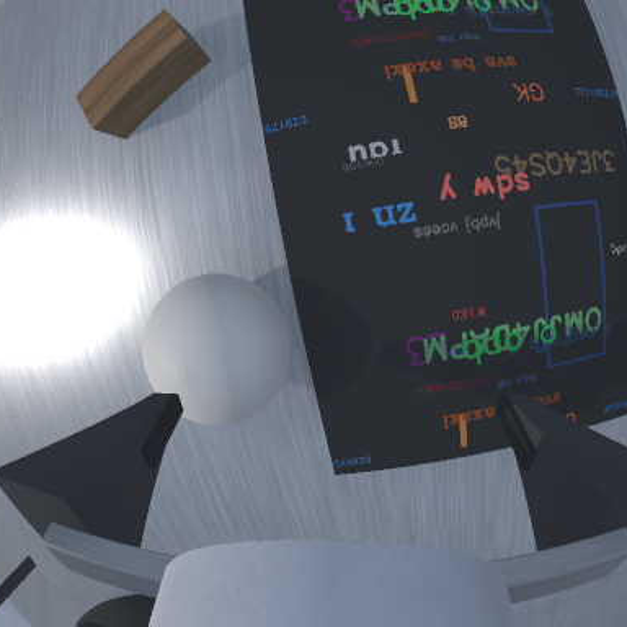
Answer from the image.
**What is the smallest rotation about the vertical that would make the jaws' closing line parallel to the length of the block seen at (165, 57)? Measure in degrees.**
around 35°

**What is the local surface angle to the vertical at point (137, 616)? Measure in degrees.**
around 15°

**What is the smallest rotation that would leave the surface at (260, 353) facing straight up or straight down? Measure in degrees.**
around 56°

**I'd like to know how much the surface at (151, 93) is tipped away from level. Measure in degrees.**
around 90°

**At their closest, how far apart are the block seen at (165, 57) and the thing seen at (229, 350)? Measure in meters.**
around 0.084 meters

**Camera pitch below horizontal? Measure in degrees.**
around 75°

